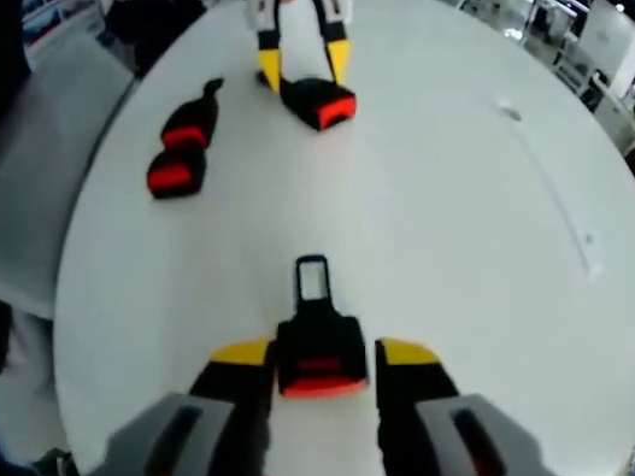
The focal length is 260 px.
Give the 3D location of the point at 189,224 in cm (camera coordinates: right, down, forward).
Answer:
(-10.5, -1.1, 19.1)

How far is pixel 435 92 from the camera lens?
0.930 ft

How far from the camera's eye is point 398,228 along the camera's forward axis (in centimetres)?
18.8

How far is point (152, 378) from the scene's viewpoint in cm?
13.4

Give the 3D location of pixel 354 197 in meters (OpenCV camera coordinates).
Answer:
(0.030, -0.033, 0.201)

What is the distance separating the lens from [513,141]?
247mm

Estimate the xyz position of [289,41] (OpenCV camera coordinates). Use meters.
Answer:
(-0.048, -0.361, 0.365)

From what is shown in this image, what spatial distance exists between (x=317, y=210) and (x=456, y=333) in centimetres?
13.9

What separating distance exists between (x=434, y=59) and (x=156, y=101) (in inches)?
18.79

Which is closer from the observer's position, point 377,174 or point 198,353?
point 198,353

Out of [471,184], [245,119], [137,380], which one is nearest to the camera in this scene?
[137,380]

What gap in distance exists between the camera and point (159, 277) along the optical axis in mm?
170

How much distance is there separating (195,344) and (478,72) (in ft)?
1.927

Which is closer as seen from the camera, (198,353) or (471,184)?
(198,353)

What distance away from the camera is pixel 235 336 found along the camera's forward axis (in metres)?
0.152

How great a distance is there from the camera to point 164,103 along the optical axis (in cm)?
28.3

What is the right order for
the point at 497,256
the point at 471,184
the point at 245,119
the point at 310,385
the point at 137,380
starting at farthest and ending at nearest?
the point at 245,119 → the point at 471,184 → the point at 497,256 → the point at 137,380 → the point at 310,385

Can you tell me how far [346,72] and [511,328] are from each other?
1.156 ft

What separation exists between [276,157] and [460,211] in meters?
0.171

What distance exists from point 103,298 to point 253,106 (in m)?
0.256

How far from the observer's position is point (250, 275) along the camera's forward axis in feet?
0.564

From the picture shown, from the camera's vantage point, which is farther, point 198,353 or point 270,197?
point 270,197

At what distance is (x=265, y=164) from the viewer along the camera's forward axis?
8.58 inches
